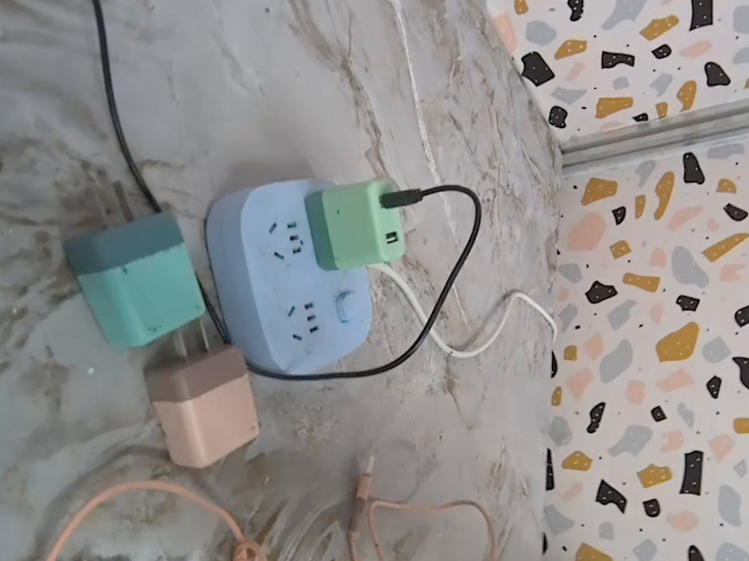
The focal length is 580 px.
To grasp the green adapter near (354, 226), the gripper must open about 5.0 centimeters.
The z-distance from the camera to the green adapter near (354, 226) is 30.9 centimeters.
